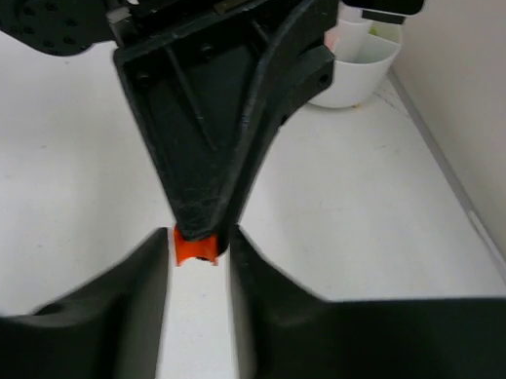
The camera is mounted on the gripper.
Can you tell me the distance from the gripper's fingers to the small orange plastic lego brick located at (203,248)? 0.5 centimetres.
